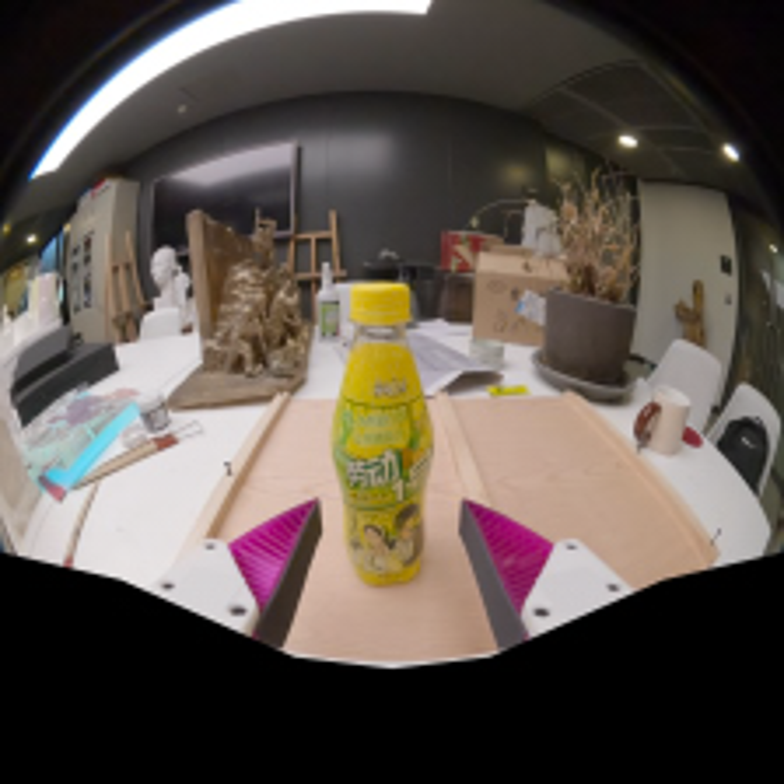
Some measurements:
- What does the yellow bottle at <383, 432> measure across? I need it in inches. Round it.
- Something like 2 inches.
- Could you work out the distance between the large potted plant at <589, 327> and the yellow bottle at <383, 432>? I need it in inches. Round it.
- Somewhere around 21 inches.
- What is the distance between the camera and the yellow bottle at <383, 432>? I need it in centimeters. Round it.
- Depth: 16 centimeters.
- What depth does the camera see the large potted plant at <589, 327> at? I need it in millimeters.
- Roughly 498 millimeters.
